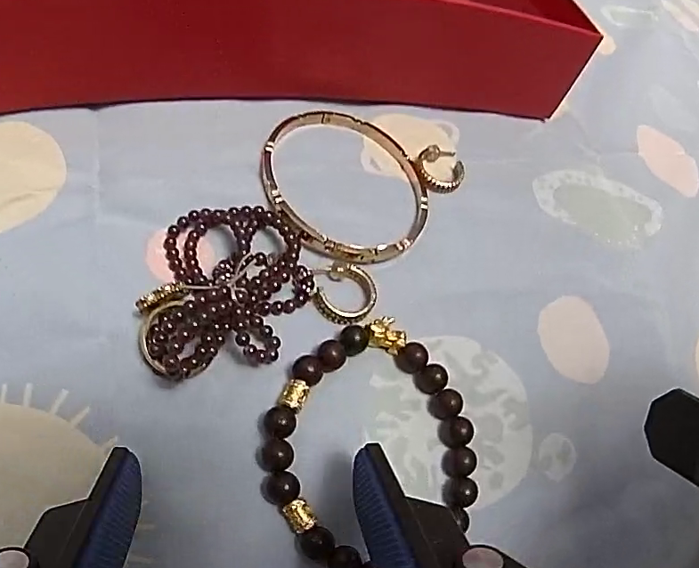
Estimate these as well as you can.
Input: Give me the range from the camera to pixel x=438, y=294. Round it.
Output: Roughly 0.17 m from the viewpoint.
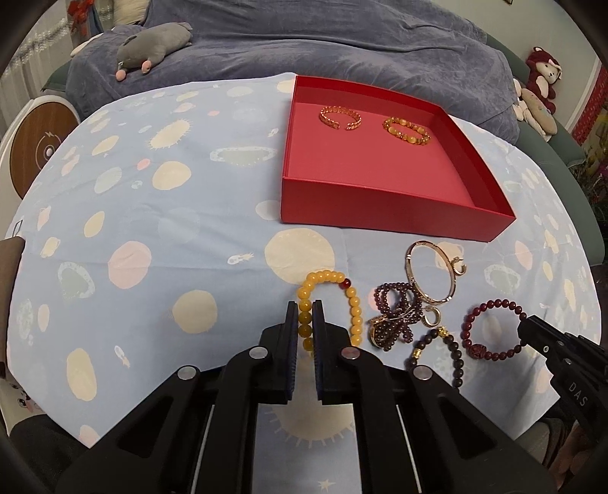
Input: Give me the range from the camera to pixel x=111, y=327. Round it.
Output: Roughly 0.13 m from the viewpoint.
